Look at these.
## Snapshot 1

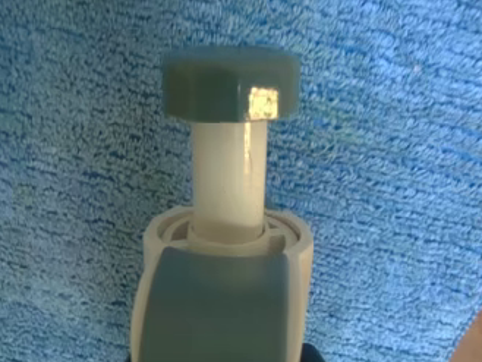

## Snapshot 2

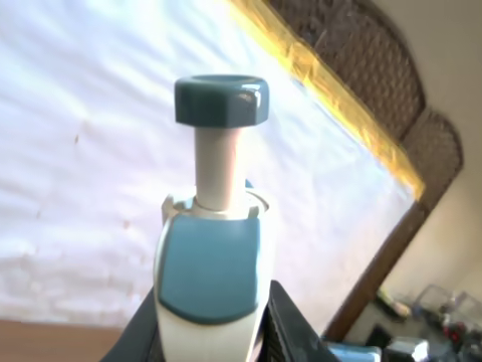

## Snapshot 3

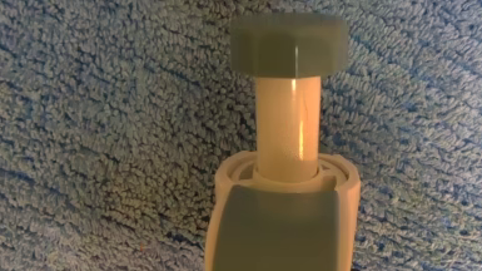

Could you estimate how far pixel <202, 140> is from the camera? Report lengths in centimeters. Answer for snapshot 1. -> Pixel <202, 140> sits about 7.0 cm away.
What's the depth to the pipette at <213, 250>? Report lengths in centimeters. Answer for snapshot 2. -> It's about 6.8 cm away.
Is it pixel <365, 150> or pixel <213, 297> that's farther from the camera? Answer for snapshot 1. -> Pixel <365, 150>.
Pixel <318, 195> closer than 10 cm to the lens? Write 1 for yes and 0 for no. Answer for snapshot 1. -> 0
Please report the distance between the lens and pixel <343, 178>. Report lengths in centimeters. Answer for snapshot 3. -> Maybe 8.0 cm.
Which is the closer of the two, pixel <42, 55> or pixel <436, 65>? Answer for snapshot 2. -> Pixel <42, 55> is closer.
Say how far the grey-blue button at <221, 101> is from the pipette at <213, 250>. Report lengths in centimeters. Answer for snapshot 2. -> They're about 3.1 cm apart.
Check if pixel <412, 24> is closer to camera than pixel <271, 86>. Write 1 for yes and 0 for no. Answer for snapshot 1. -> 0
